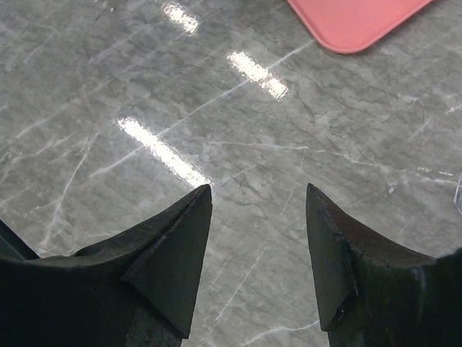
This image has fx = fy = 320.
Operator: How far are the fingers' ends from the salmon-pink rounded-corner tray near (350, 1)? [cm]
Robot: 22.6 cm.
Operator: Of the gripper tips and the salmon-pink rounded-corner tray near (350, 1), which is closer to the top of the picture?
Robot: The salmon-pink rounded-corner tray near (350, 1).
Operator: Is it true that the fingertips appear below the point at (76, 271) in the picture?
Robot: No.
